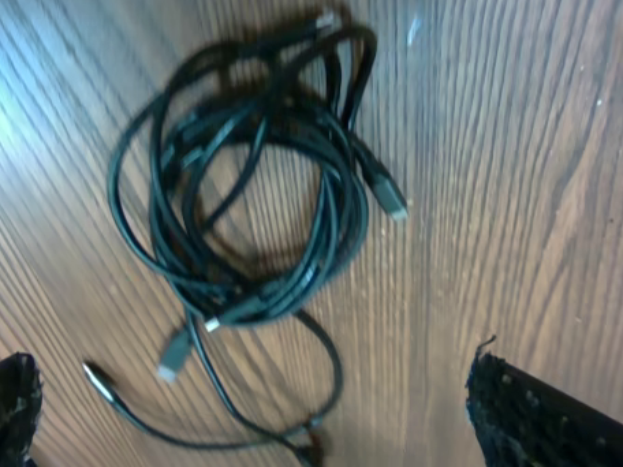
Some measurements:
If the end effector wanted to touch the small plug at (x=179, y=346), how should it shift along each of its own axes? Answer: Left by 4.7 centimetres, down by 11.2 centimetres and forward by 13.6 centimetres.
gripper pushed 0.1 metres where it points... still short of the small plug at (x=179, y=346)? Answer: Yep.
